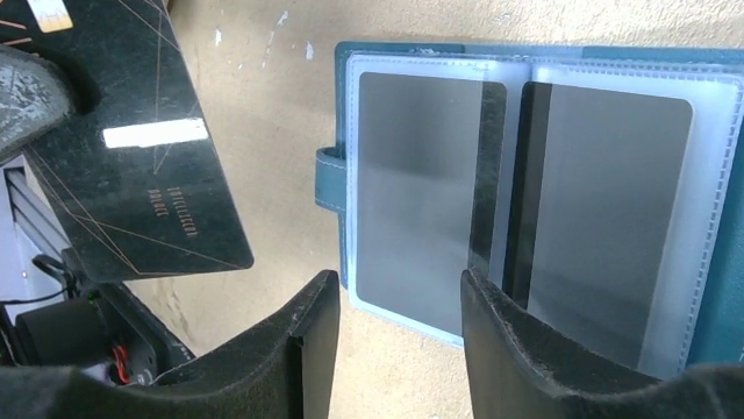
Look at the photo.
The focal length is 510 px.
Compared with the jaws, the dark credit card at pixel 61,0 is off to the left.
